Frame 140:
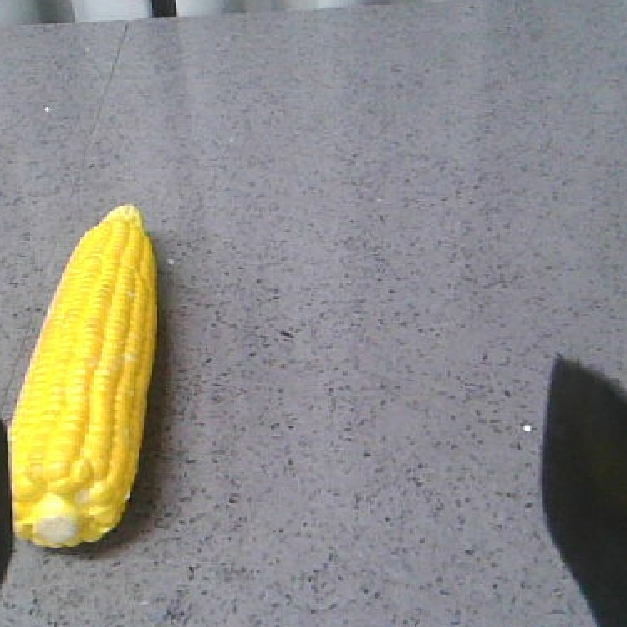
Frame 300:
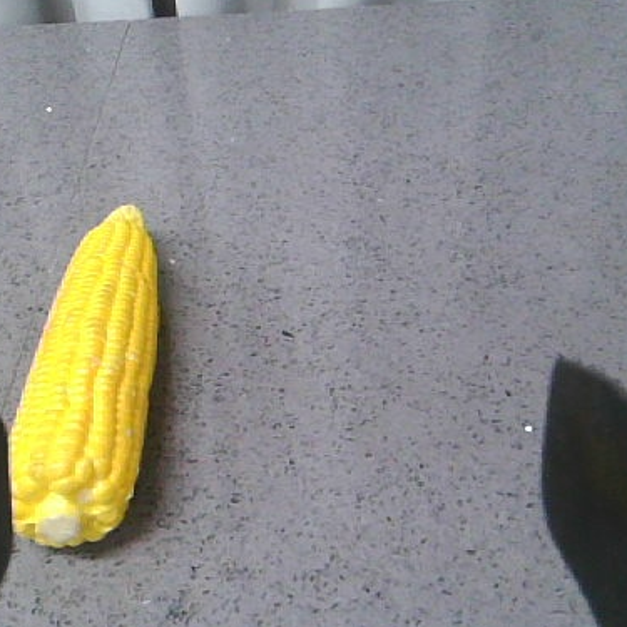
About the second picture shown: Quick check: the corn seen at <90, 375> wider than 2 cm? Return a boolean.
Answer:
true
